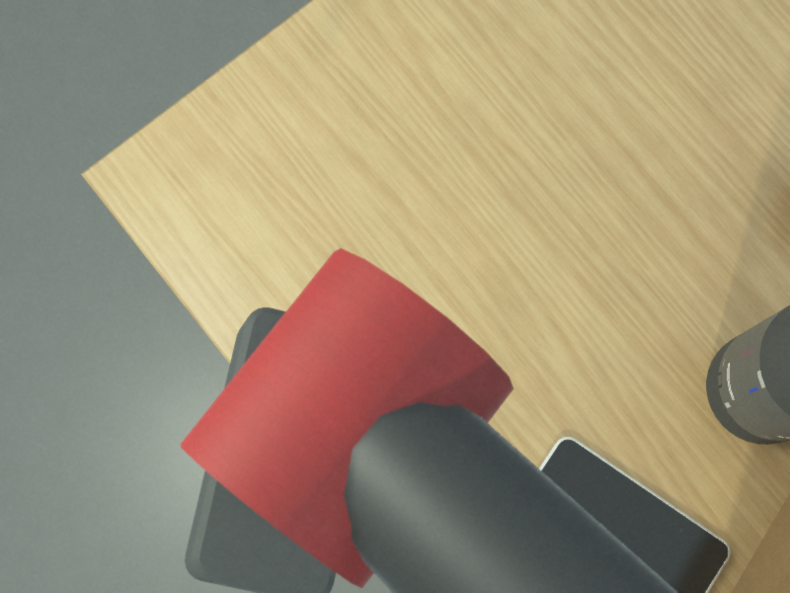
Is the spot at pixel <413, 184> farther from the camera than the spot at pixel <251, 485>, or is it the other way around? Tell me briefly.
The spot at pixel <413, 184> is deeper.
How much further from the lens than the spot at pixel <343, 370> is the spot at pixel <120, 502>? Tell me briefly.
My estimate is 123.5 cm.
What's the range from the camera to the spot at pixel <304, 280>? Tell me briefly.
Roughly 103.6 cm from the viewpoint.
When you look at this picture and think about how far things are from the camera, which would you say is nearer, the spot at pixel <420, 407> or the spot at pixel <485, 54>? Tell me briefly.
The spot at pixel <420, 407> sits closer.
